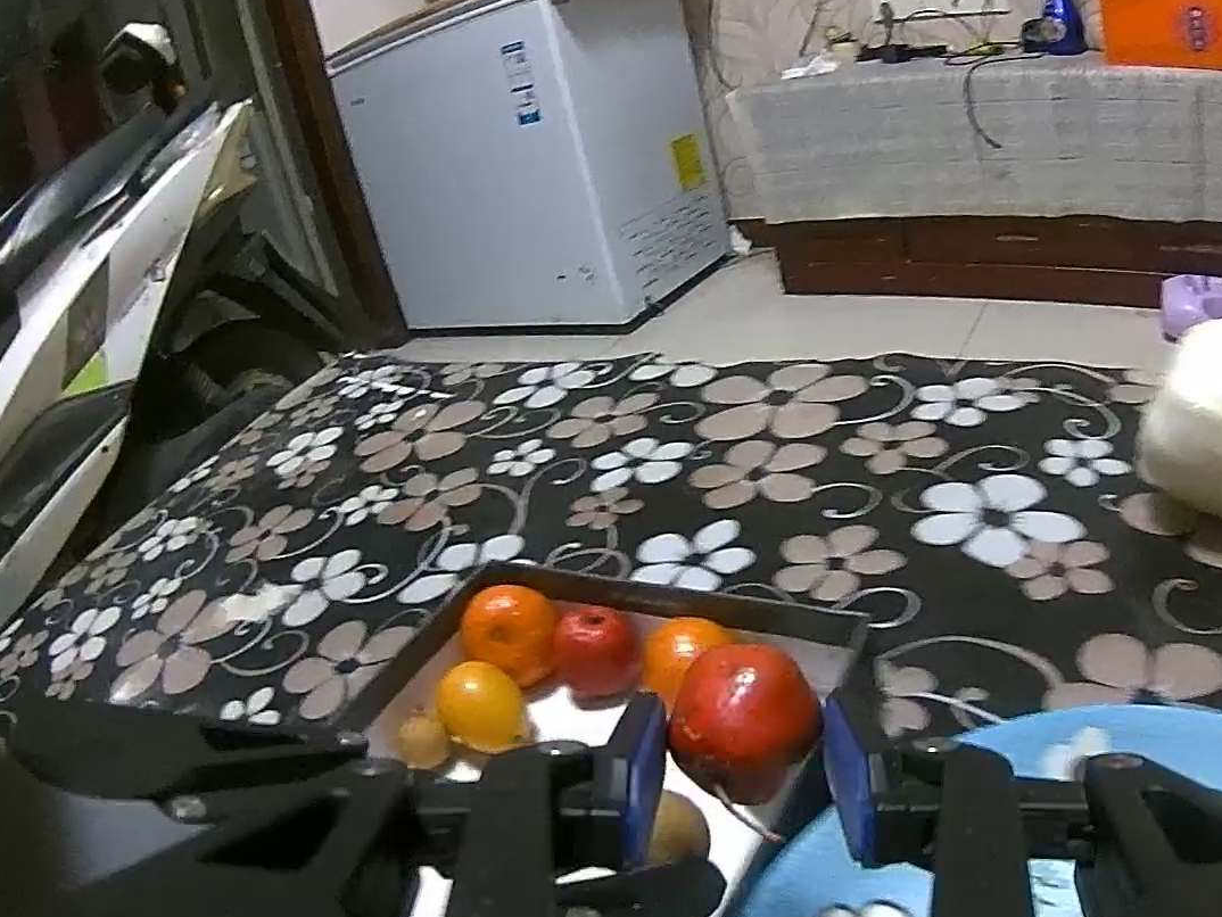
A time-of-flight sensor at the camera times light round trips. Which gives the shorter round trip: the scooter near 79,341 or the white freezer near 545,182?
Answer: the scooter
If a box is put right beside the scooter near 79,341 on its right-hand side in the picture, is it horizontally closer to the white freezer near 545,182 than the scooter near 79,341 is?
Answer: yes
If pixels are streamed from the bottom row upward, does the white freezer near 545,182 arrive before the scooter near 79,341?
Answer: no
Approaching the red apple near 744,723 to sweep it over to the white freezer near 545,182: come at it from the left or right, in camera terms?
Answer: right
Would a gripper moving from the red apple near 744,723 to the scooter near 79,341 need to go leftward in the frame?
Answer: yes
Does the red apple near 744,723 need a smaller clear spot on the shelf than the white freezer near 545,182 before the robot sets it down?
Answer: yes
